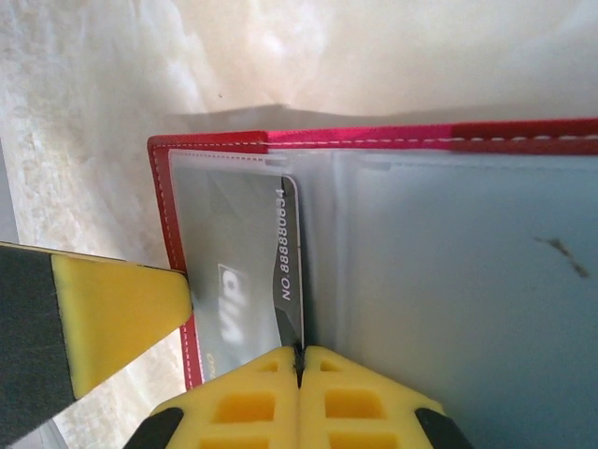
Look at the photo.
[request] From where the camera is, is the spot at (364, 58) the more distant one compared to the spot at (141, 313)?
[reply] no
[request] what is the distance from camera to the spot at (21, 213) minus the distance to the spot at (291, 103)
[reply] 23.9 cm
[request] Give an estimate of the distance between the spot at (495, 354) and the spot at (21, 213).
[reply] 39.1 cm
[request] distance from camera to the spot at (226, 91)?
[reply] 10.5 cm
